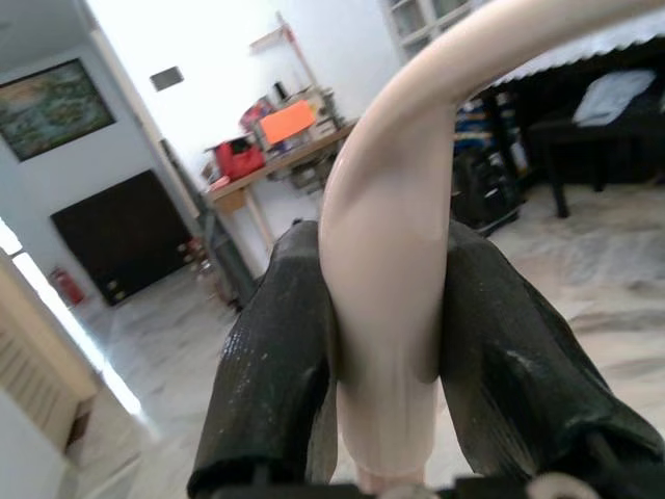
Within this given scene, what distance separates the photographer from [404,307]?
68 millimetres

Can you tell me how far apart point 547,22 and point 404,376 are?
0.065 m

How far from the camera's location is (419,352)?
0.246 ft

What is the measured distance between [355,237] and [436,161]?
1.6 cm

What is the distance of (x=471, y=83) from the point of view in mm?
64

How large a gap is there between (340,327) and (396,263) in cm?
1.7

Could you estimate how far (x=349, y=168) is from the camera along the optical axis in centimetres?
6.2

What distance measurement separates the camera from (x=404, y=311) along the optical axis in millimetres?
69

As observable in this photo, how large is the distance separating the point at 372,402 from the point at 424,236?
0.039m

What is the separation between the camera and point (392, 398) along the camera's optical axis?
0.081 metres

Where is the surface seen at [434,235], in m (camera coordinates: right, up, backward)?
(0.015, 0.001, -0.064)

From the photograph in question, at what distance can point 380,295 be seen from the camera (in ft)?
0.221

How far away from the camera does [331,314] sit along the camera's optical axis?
7.0 centimetres

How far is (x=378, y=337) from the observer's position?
7.2 centimetres

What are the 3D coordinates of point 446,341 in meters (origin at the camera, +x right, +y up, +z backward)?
(0.019, -0.017, -0.071)

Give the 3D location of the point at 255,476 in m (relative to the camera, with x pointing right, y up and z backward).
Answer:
(-0.013, -0.038, -0.067)

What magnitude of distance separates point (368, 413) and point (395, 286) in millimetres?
34
